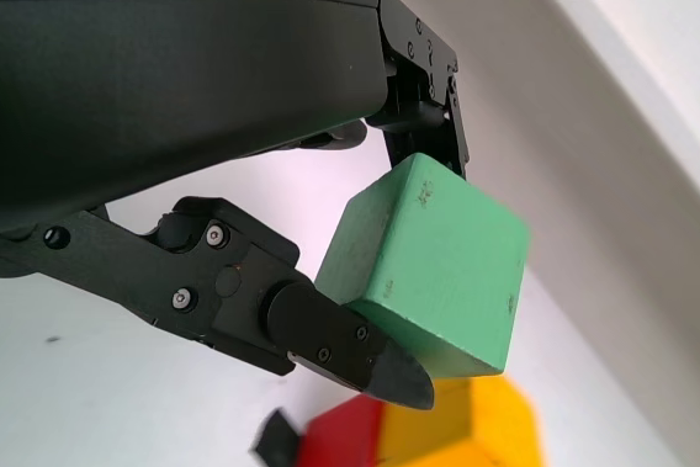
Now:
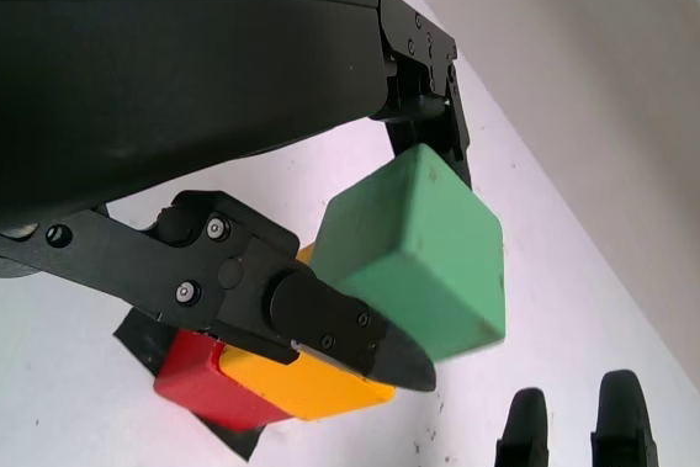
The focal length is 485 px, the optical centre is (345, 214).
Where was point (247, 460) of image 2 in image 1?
out of view
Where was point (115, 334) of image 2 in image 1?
[253, 451]
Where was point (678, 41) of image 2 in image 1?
[655, 167]
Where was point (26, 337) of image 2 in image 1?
[185, 448]
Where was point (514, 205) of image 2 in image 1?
[534, 317]
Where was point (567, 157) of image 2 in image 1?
[571, 270]
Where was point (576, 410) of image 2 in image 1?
out of view
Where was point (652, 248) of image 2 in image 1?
[662, 355]
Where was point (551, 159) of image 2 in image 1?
[556, 273]
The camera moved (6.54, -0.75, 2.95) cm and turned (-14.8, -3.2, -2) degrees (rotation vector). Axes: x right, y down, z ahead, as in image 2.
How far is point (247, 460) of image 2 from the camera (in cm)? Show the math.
In image 1: out of view, so can't triangulate
Depth ~ 22.2 cm
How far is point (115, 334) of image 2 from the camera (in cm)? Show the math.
In image 1: (253, 451)
Lens distortion: small
With the camera's turn undone = (253, 451) rotated by (14.8, 3.2, 2) degrees = (282, 307)
Parallax in x = 282 - 115 = 167 px
Pixels from centre = 282 - 345 = -63 px
Depth = (focal length * move right - pixels from centre * move ahead) / parallax = (485 * 6.54 - (-63) * 2.95) / 167 = (3171.9 - (-185.85)) / 167 = 3357.75 / 167 = 20.1 cm
